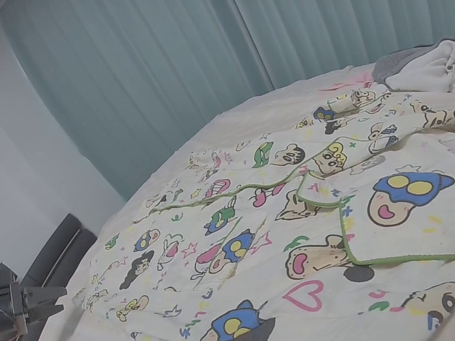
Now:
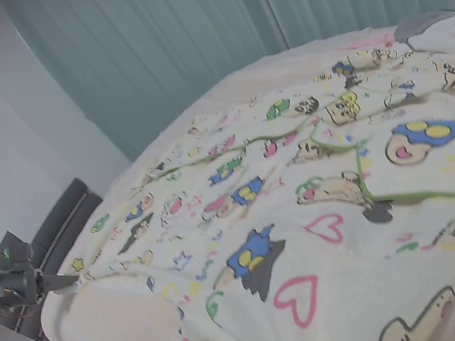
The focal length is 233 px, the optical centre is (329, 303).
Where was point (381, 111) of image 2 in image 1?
[364, 160]
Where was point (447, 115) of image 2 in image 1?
[427, 163]
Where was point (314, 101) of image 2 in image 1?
[300, 151]
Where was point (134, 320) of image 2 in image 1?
out of view
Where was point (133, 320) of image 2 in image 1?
out of view
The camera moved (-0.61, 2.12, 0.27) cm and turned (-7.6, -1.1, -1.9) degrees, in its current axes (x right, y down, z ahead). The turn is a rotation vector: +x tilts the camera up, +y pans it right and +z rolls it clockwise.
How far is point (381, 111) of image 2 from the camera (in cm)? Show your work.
Match in image 1: (364, 160)
Lens distortion: too large to triangulate
Depth by eye ≈ 19.6 cm
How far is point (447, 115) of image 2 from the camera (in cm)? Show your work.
Match in image 1: (427, 163)
Lens distortion: too large to triangulate
Depth by eye ≈ 16.0 cm
